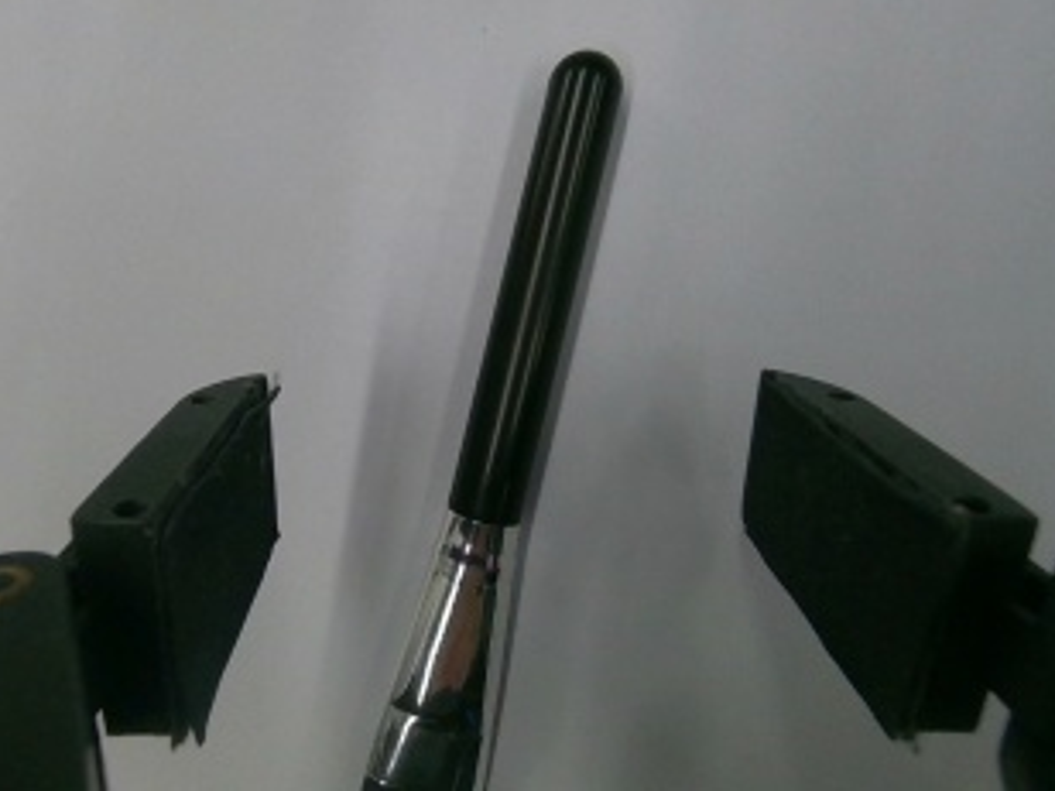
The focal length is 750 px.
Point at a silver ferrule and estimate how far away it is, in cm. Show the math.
Location: (426, 758)
Edge pixels: (410, 648), (500, 670)
Size in the image = sqrt((500 - 410)^2 + (670 - 648)^2) = 93 px
Real size ≈ 1.5 cm
Depth = focal length * real size / size in the image = 750 * 1.5 / 93 = 12.1 cm
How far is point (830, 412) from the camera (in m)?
0.081
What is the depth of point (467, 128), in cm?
12.7
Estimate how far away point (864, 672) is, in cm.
7.4
